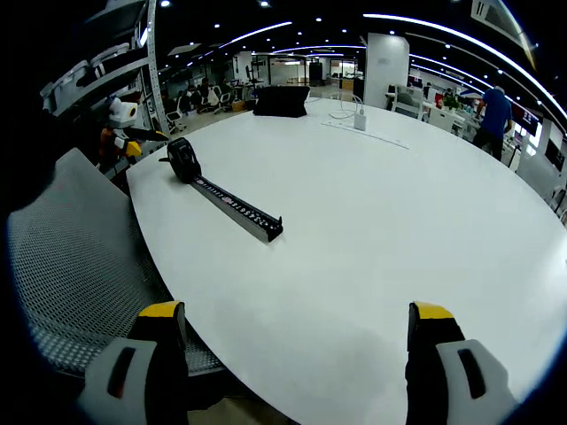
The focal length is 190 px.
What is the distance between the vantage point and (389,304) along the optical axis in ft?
0.498

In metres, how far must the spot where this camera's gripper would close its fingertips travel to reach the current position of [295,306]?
0.041

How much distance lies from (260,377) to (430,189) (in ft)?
1.268

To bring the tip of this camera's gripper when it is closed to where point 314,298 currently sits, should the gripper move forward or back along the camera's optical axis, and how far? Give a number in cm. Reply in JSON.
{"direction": "forward", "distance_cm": 4.0}

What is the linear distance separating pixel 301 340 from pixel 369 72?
6.006 meters

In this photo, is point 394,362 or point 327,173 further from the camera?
point 327,173

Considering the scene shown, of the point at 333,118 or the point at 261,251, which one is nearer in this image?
the point at 261,251

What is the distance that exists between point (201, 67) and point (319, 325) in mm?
6384

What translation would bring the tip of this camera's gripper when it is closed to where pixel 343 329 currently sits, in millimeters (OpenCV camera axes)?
(42, 38, 15)

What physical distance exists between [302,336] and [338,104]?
107.8cm

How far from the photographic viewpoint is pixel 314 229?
0.229 m

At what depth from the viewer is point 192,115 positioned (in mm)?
3927

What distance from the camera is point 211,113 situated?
4.116m

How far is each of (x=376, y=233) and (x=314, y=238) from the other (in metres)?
0.079

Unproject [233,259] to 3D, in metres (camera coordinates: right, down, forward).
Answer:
(-0.065, 0.048, 0.202)

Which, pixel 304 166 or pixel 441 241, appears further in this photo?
pixel 304 166

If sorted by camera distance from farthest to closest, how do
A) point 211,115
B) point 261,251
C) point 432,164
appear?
point 211,115 > point 432,164 > point 261,251

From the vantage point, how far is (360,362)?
0.115m

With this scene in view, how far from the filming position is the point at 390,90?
372.8 cm

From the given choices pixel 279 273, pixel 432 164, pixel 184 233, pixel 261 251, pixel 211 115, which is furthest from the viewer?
pixel 211 115

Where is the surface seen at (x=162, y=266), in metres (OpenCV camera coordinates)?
(-0.163, 0.063, 0.194)

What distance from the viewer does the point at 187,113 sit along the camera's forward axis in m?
3.821

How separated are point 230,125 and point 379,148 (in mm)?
527

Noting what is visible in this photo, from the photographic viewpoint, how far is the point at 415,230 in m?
0.217

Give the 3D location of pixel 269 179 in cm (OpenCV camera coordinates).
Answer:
(-3.6, -6.6, 31.8)

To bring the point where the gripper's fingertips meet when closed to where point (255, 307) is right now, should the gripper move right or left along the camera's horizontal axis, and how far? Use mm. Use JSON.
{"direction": "left", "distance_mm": 37}

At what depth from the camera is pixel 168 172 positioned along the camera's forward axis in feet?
1.272
